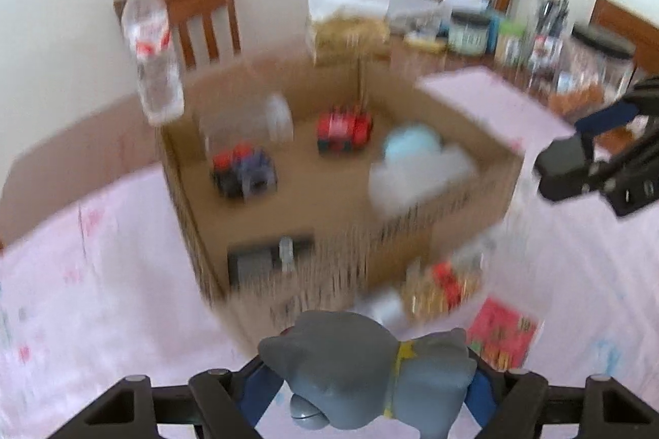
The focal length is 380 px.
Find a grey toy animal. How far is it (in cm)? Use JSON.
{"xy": [347, 372], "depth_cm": 11.8}
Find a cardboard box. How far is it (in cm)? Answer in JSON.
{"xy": [361, 253], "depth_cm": 22.7}
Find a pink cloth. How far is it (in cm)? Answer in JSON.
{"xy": [92, 301], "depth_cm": 26.5}
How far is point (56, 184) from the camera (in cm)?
37.8
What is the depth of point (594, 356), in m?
0.245
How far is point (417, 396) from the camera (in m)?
0.118
